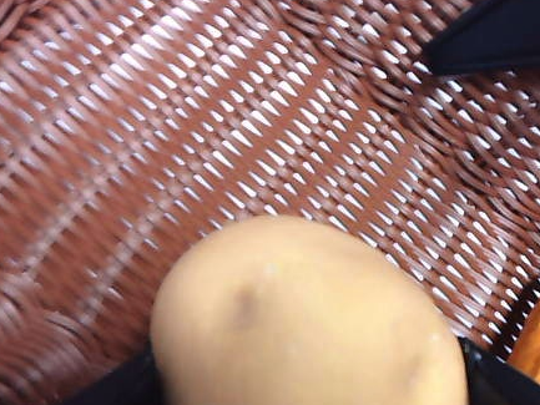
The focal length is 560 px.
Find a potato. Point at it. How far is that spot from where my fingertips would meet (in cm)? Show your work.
Where the fingertips would meet: pixel (312, 358), depth ≈ 13.3 cm
Potato: pixel (309, 362), depth ≈ 9.7 cm
Ahead = object depth - fingertip depth = 9.7 - 13.3 = -3.6 cm
Right of the fingertips ≈ 0.0 cm
Down from the fingertips ≈ -0.7 cm
Total distance = √(ahead² + right² + down²) = √((-3.6)² + 0.0² + (-0.7)²) = 3.7 cm
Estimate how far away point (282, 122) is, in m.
0.200
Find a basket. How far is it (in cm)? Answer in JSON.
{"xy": [237, 69], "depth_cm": 19.8}
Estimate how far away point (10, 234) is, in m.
0.180
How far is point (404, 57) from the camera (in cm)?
20.8
